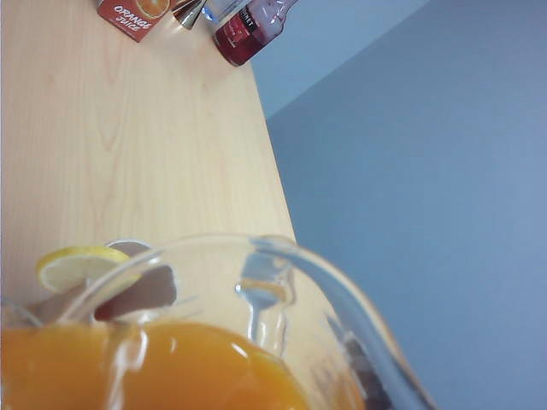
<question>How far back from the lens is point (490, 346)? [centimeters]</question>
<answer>129.7</answer>
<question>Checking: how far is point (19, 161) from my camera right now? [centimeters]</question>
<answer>35.3</answer>
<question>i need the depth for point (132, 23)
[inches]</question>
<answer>22.3</answer>
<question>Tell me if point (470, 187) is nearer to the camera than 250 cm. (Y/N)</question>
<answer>Y.</answer>
